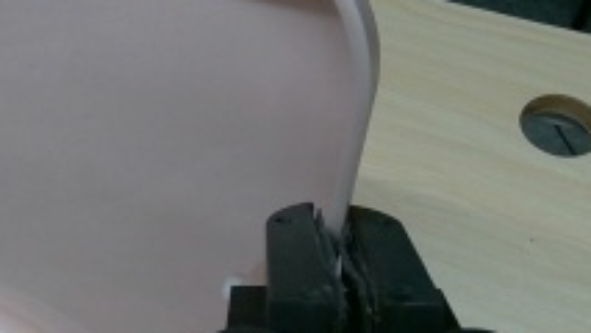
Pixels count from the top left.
Q: At what distance from the camera does the spot at [412, 231] appear in m?
A: 0.345 metres
Q: What depth would a depth sensor at the camera report for the spot at [589, 48] in m?
A: 0.416 metres
Q: Determine whether the spot at [486, 123] or the spot at [542, 253] is closer to the camera.
A: the spot at [542, 253]
Q: Is the spot at [578, 170] less than 0.7 metres away from where the picture was taken?
A: yes
Q: what depth is the spot at [564, 267] at
I need it in m.
A: 0.327 metres
